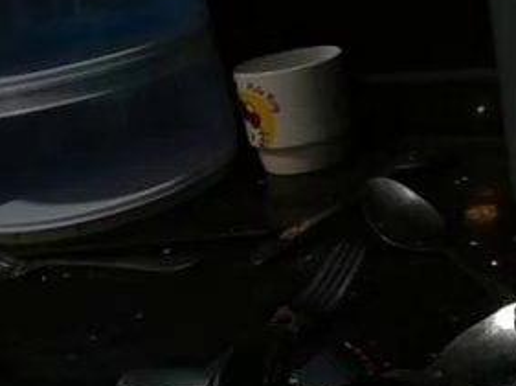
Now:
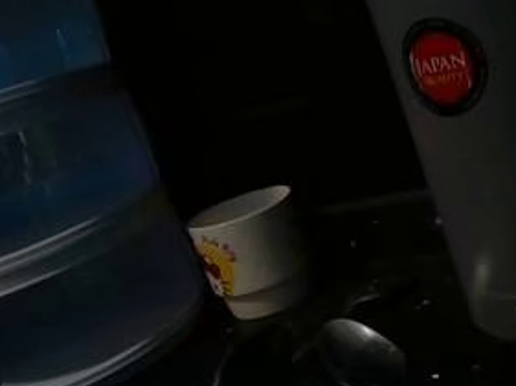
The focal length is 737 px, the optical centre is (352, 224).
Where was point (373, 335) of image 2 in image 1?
[414, 197]
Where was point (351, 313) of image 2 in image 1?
[392, 176]
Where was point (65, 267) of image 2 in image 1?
[108, 90]
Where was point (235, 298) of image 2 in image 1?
[272, 151]
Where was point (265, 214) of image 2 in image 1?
[313, 69]
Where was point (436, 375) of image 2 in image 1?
[474, 242]
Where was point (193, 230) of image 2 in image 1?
[239, 75]
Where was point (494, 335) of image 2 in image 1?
out of view
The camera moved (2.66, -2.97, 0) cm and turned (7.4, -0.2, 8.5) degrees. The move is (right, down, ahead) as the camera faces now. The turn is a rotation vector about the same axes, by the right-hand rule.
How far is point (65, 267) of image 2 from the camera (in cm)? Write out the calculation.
Same point in image 1: (108, 90)
Lens distortion: small
Without the rotation = (108, 90) rotated by (-7.4, 0.2, -8.5) degrees = (104, 223)
Parallax in y = 223 − 267 = -44 px
Pixels from centre = 223 − 224 = -1 px
Depth = (focal length × move down − pixels from centre × move ahead) / parallax = (737 × (-2.97) − (-1) × 0) / (-44) = (-2188.89 − 0) / (-44) = -2188.89 / (-44) = 49.7 cm
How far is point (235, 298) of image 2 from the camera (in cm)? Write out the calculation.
Same point in image 1: (272, 151)
Lens distortion: small
Without the rotation = (272, 151) rotated by (-7.4, 0.2, -8.5) degrees = (272, 258)
Parallax in y = 258 − 298 = -40 px
Pixels from centre = 258 − 224 = 34 px
Depth = (focal length × move down − pixels from centre × move ahead) / parallax = (737 × (-2.97) − 34 × 0) / (-40) = (-2188.89 − 0) / (-40) = -2188.89 / (-40) = 54.7 cm
